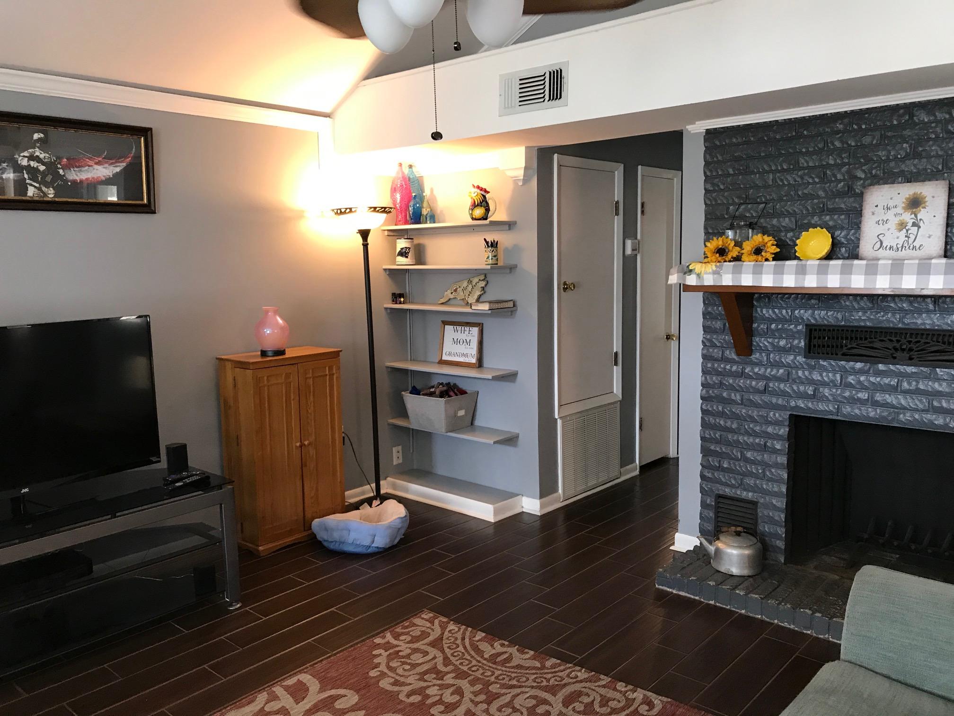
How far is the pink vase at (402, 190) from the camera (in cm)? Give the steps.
Edge pixels: (398, 163), (408, 224)
True span ≈ 39.2 cm
Span in pixels = sqrt((408 - 398)^2 + (224 - 163)^2) = 62 px
Focal length ≈ 770 px
Depth = focal length * true span / span in pixels = 770 * 39.2 / 62 = 486.8 cm
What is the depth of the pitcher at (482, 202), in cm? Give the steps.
Edge pixels: (479, 185), (479, 220)
True span ≈ 20.3 cm
Span in pixels = 220 - 185 = 35 px
Depth = focal length * true span / span in pixels = 770 * 20.3 / 35 = 446.6 cm
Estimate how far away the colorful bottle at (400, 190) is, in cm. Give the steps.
Edge pixels: (398, 163), (406, 224)
True span ≈ 38.9 cm
Span in pixels = sqrt((406 - 398)^2 + (224 - 163)^2) = 62 px
Depth = focal length * true span / span in pixels = 770 * 38.9 / 62 = 483.1 cm
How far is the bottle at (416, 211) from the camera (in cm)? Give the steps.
Edge pixels: (416, 194), (414, 224)
True span ≈ 18.3 cm
Span in pixels = sqrt((416 - 414)^2 + (224 - 194)^2) = 30 px
Depth = focal length * true span / span in pixels = 770 * 18.3 / 30 = 469.7 cm
